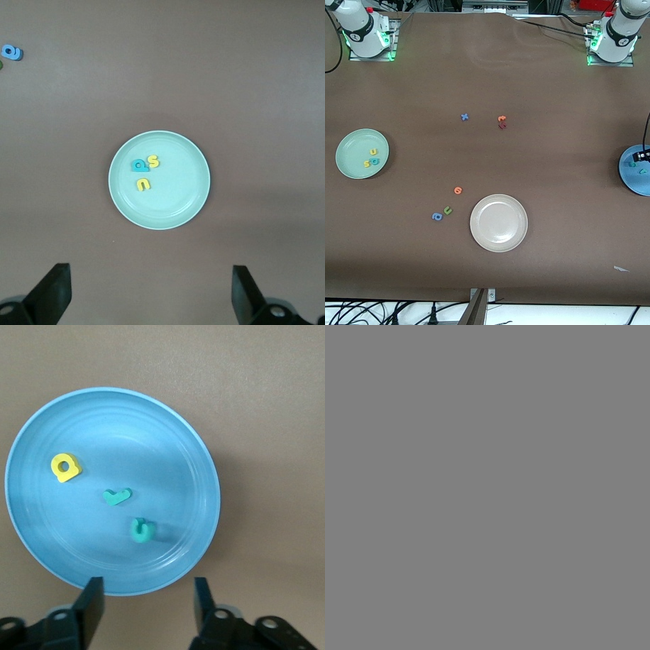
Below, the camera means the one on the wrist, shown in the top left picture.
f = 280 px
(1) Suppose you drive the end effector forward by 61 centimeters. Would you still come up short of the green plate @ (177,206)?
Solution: No
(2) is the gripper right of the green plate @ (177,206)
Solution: No
